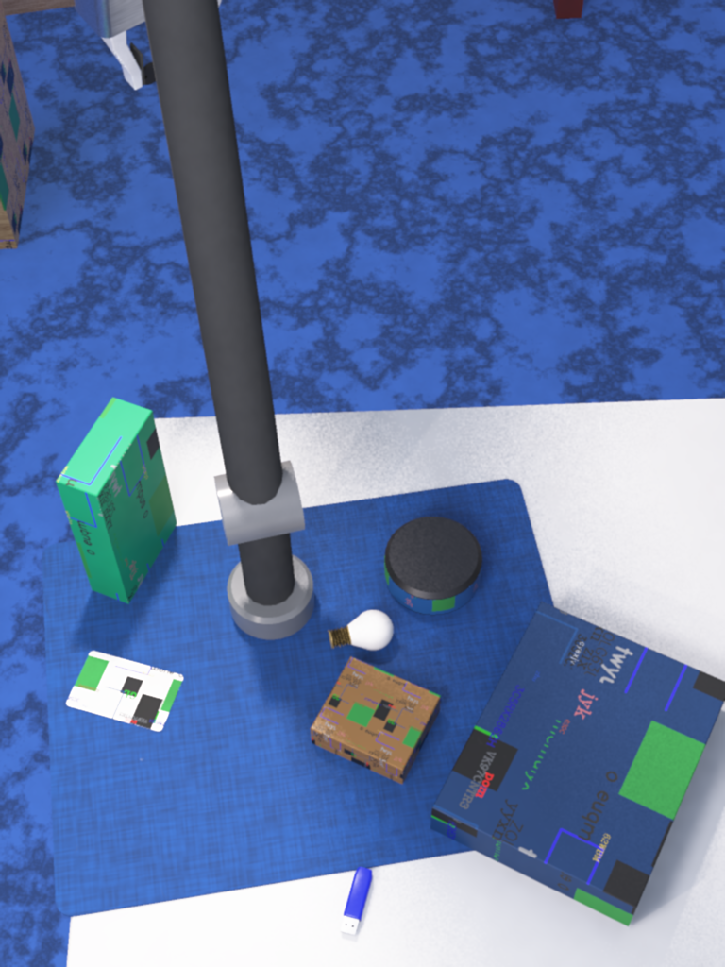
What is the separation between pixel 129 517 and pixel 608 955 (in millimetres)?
514

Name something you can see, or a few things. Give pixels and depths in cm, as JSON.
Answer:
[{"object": "box", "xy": [118, 500], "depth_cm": 115.3}]

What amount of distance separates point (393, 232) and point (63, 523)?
0.895 metres

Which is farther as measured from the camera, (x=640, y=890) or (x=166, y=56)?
(x=640, y=890)

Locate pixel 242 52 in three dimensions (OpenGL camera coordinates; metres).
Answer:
(-0.267, 0.956, -3.155)

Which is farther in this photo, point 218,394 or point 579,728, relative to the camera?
point 579,728

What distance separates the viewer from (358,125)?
301.1cm

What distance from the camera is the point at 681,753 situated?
1.112 meters

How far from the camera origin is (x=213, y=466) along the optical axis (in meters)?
1.336

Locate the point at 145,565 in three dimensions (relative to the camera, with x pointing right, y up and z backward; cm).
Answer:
(-19.1, -7.2, -125.6)

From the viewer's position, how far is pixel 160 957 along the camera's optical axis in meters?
1.074

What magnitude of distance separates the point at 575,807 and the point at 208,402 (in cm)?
161.2

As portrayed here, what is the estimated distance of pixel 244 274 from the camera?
0.946 meters

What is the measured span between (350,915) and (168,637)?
29.2 cm

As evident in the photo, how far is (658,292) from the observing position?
2725mm

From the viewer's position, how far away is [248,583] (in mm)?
1188

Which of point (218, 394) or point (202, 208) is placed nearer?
point (202, 208)

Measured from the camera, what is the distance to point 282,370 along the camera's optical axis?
262.7cm
